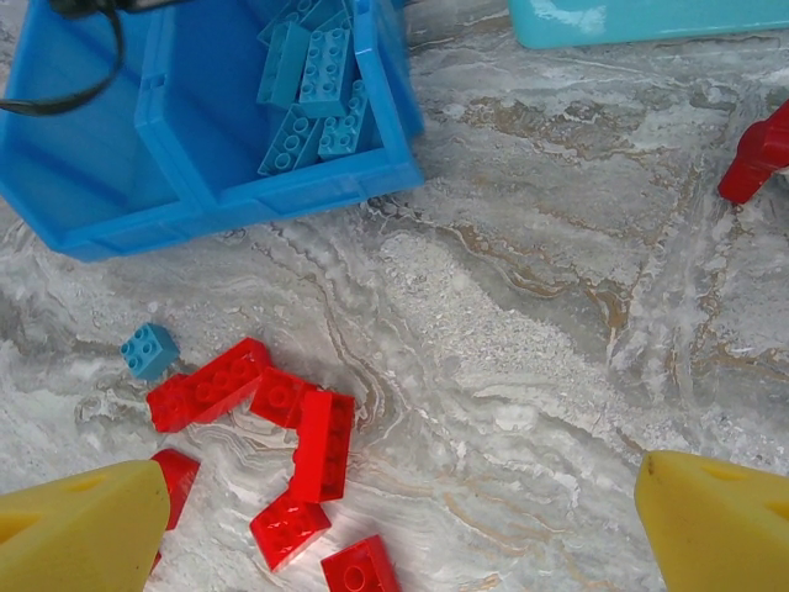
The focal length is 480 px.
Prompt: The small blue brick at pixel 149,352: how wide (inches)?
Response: 1.5 in

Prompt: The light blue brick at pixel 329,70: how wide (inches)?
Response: 1.4 in

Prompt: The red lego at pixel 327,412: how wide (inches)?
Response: 1.2 in

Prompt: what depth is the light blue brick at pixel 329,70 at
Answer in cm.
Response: 35.1 cm

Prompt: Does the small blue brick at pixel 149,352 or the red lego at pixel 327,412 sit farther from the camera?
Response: the small blue brick

